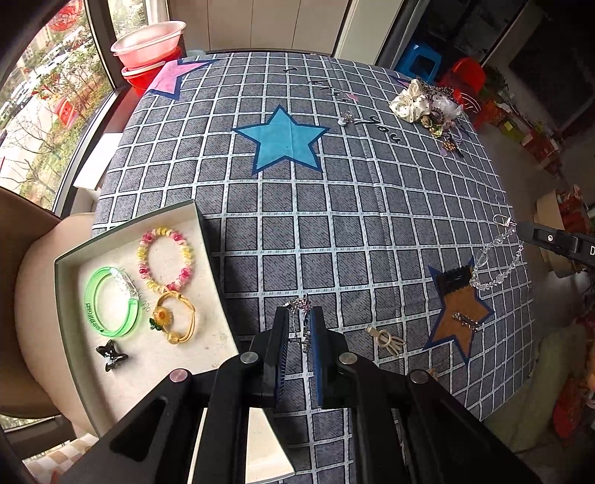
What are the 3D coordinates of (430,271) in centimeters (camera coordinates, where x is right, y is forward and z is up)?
(16.9, 26.2, -2.2)

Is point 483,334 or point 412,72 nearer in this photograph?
point 483,334

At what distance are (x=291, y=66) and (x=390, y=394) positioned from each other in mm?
509

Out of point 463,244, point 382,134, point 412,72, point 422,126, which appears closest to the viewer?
point 463,244

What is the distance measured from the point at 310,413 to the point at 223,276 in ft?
0.56

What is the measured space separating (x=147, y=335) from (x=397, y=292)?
0.28 m

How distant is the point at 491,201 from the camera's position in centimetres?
33.7

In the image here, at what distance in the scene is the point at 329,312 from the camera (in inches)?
9.09

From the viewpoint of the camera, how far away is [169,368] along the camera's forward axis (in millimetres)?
183

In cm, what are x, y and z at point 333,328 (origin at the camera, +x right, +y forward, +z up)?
(3.4, 22.4, -7.5)

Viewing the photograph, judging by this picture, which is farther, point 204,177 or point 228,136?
point 228,136

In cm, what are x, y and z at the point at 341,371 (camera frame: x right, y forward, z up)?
(1.5, 7.4, -4.2)

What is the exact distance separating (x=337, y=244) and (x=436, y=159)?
0.26 metres

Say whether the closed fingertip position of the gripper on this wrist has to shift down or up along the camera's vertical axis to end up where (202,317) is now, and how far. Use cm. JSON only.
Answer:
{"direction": "down", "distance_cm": 2.7}

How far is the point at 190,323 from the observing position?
192mm

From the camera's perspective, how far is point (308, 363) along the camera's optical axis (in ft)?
0.70

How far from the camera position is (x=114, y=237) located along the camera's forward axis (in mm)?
190

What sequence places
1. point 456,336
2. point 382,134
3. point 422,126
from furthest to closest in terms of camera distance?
1. point 422,126
2. point 382,134
3. point 456,336

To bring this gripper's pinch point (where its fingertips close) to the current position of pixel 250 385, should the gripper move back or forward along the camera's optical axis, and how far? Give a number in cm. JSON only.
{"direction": "back", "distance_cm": 6.2}

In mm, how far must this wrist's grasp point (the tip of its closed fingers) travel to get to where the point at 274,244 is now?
122

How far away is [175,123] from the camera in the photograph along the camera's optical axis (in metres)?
0.27

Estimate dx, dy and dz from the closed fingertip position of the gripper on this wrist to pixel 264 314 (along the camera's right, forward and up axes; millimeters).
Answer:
(-35, 89, -24)

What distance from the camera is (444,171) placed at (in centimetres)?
31.7

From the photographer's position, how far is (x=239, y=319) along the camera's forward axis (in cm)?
21.4

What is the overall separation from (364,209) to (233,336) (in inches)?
8.01

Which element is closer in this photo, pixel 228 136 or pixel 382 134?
pixel 228 136

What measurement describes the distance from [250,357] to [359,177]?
265 mm
